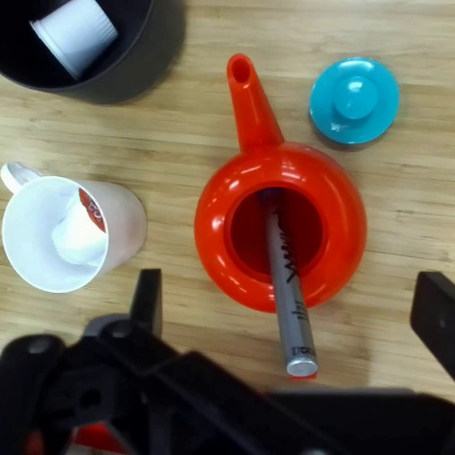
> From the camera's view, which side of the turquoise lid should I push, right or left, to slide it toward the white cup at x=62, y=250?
right
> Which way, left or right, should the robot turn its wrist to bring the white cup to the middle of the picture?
left
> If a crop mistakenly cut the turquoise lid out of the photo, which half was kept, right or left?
left
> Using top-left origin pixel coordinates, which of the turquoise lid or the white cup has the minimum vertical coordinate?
the turquoise lid
